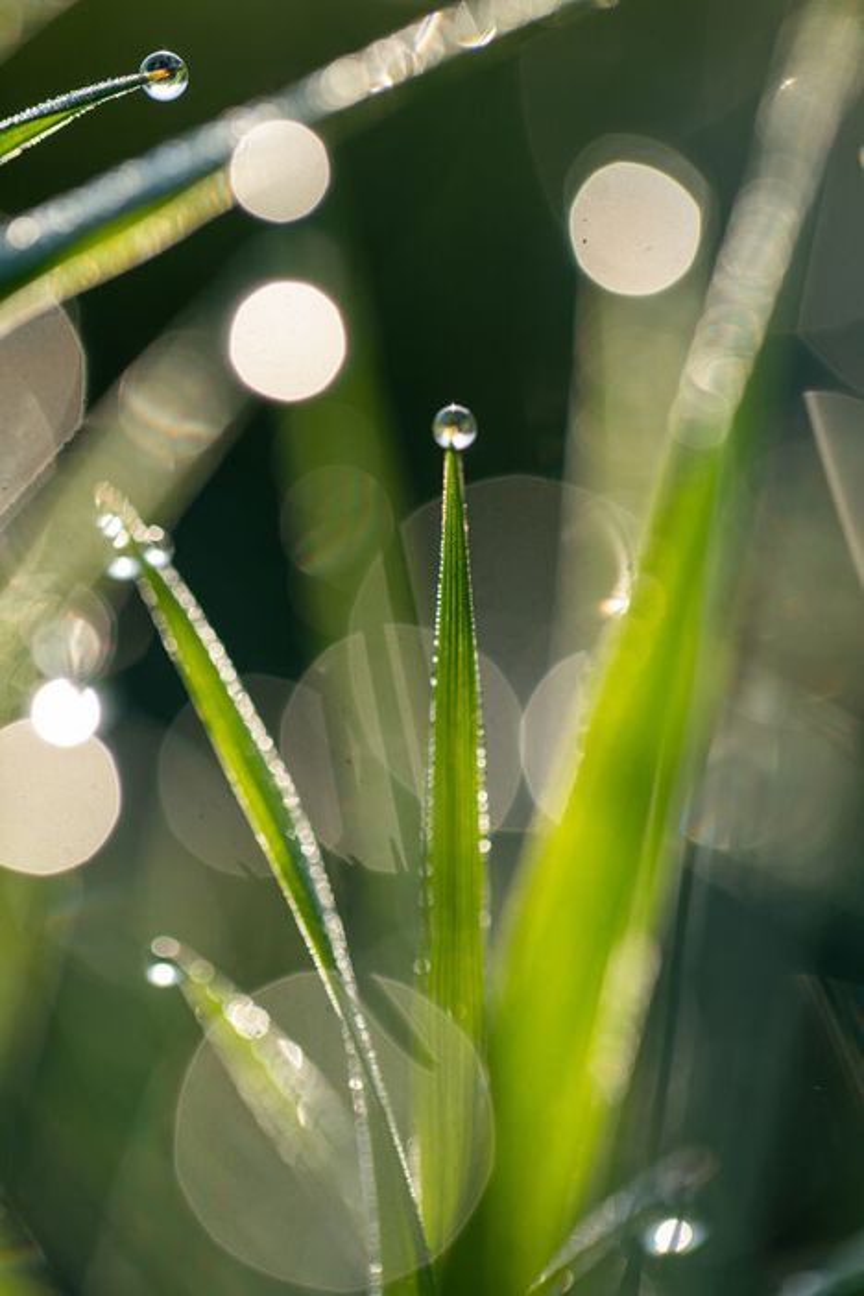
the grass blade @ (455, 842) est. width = 0.1 inches
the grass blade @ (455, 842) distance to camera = 4.1 inches
